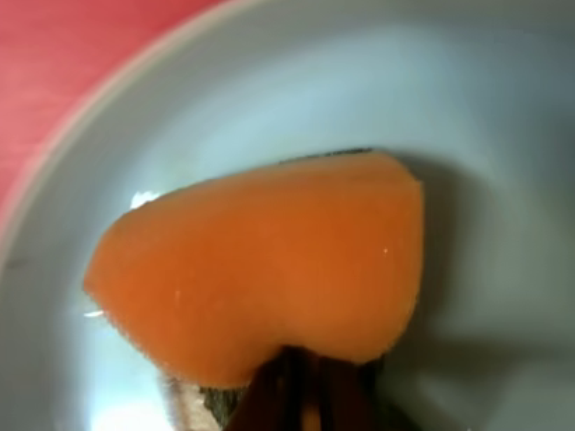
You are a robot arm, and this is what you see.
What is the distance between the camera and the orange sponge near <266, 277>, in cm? 9.2 cm
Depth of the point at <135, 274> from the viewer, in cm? 9.7 cm
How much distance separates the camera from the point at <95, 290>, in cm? 10.0 cm
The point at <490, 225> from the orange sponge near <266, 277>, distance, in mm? 48 mm
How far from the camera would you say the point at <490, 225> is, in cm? 9.4 cm
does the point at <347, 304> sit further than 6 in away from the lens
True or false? false
